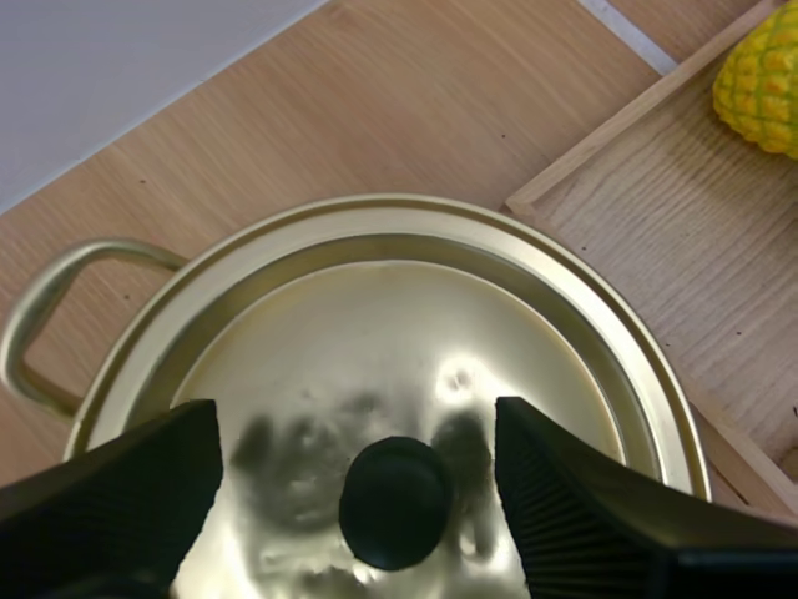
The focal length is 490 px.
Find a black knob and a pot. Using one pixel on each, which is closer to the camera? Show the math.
Black knob: at (397, 503), depth: about 10.3 cm
Pot: at (399, 337), depth: about 14.0 cm
Compare the depths: 10.3 < 14.0
Closer to the camera: black knob
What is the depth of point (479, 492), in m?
0.126
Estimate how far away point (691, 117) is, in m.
0.232
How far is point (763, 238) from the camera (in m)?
0.218
